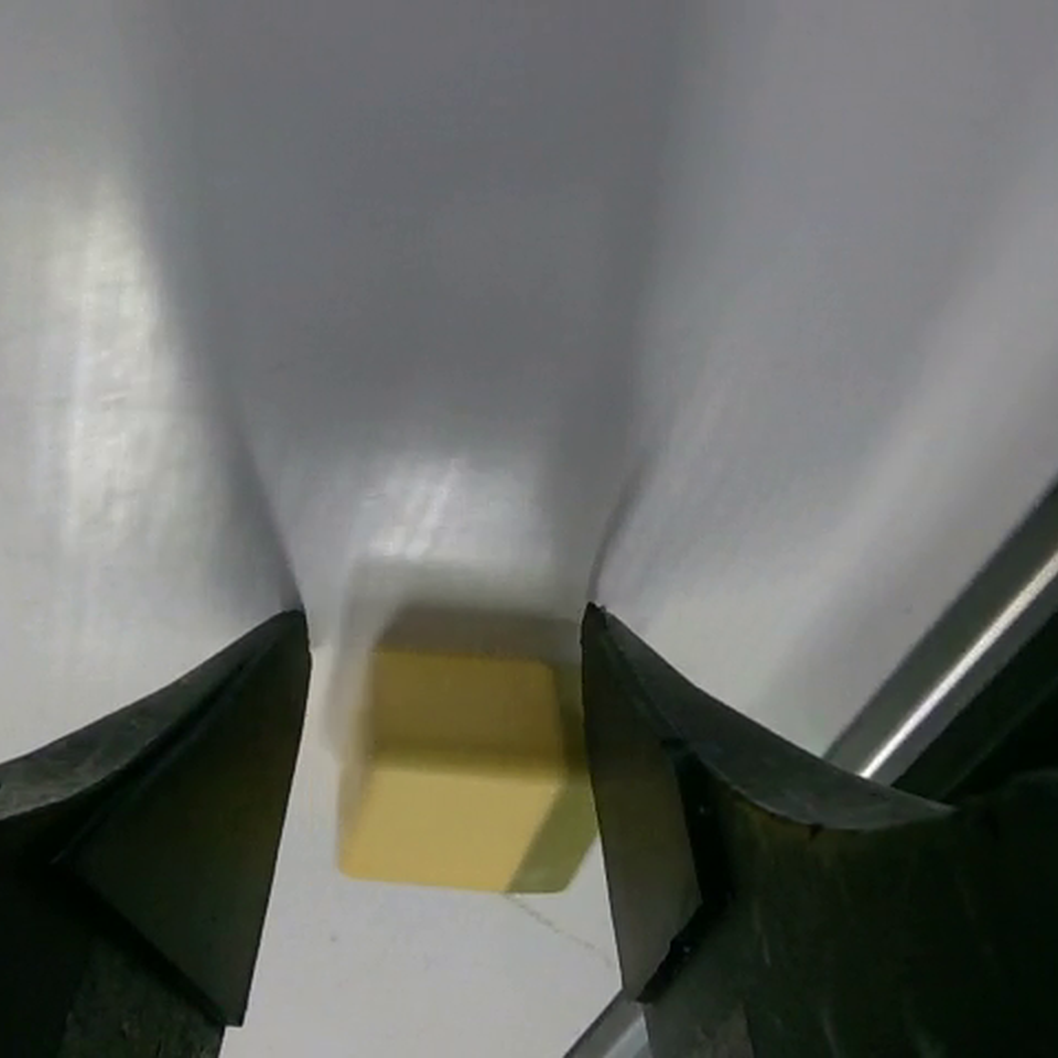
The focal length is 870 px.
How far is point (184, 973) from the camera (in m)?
0.09
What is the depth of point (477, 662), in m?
0.16
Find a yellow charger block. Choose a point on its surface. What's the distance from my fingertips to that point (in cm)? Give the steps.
Where the fingertips would meet: at (440, 632), depth ~ 14.9 cm
Yellow charger block: at (466, 794), depth ~ 13.8 cm
Forward = object depth - fingertip depth = 13.8 - 14.9 = -1.1 cm
Right of the fingertips ~ 0.4 cm
Down from the fingertips ~ 2.5 cm
Total distance = sqrt(forward**2 + right**2 + down**2) = sqrt((-1.1)**2 + 0.4**2 + 2.5**2) = 2.8 cm
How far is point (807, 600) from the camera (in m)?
0.16
